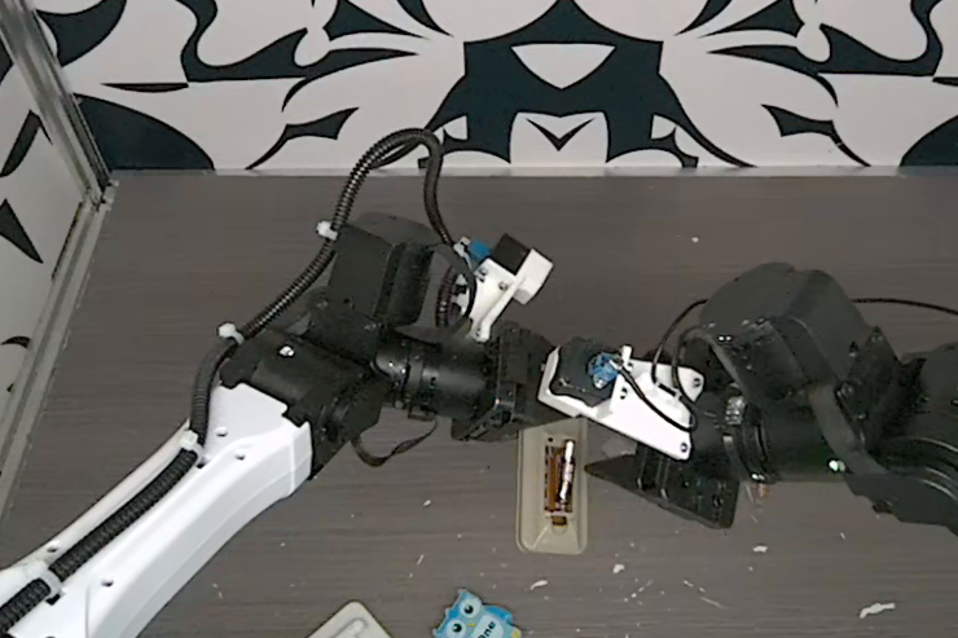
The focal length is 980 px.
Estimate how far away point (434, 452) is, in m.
0.67
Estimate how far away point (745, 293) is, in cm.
49.0
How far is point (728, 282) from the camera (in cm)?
51.0
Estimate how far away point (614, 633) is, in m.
0.87
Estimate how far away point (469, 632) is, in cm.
85.3
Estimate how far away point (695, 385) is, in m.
0.58
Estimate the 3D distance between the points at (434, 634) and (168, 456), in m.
0.42
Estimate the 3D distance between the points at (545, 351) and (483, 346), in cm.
4.5
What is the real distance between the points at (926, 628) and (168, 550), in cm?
68.5
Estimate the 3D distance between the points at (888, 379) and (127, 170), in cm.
106.0
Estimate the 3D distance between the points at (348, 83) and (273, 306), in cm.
60.7
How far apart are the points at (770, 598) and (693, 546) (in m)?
0.08
